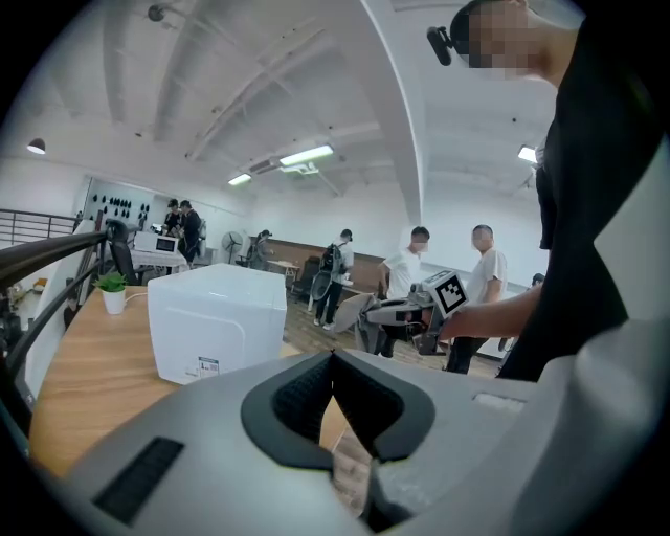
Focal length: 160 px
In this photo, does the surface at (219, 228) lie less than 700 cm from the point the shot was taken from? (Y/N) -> Y.
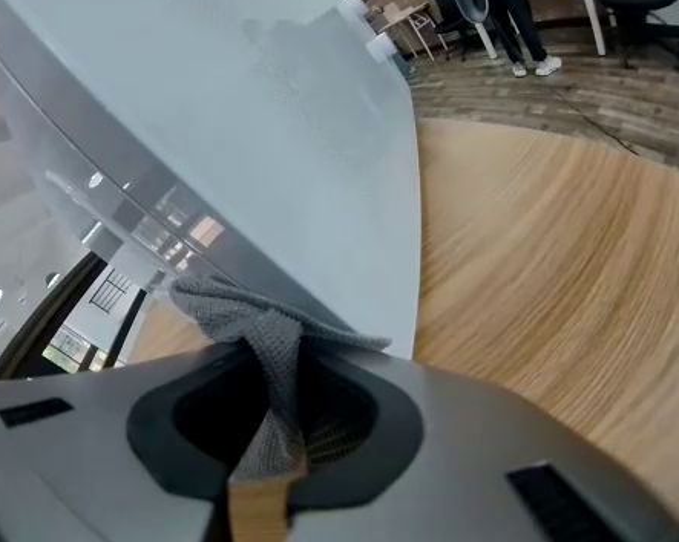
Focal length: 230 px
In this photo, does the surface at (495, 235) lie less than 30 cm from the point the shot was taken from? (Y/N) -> Y.
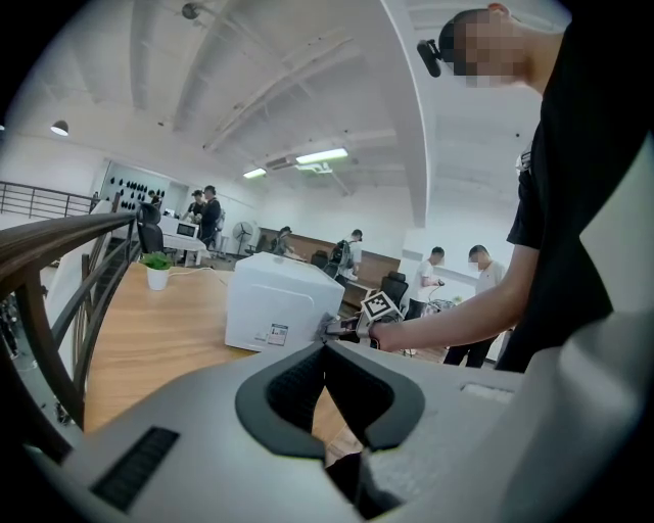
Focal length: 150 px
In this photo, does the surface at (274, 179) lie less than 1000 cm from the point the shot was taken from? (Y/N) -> Y.
